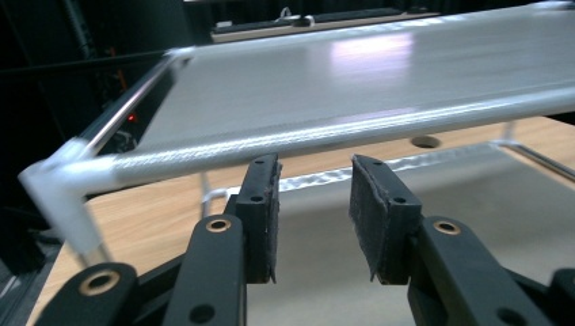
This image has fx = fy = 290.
Query: What's the range from the camera to the surface at (x=509, y=241), in m?
Result: About 0.302 metres
Query: Give me the range from the camera to the surface at (x=77, y=268). In m, please.
Result: About 0.321 metres
Query: How much distance separates the camera from the white corner joint seen at (x=57, y=186), in m?
Result: About 0.145 metres
Query: Depth to the surface at (x=480, y=208), please. In m, please.
Result: About 0.348 metres
Query: Q: distance between the white corner joint seen at (x=57, y=186) and the surface at (x=137, y=52), in m?
Result: About 1.618 metres
Query: Is the surface at (x=137, y=52) located more distant from the camera compared to the surface at (x=351, y=127)?
Result: Yes
Query: How far is the surface at (x=429, y=300) from me, looking through this camera, in m?
Result: About 0.067 metres
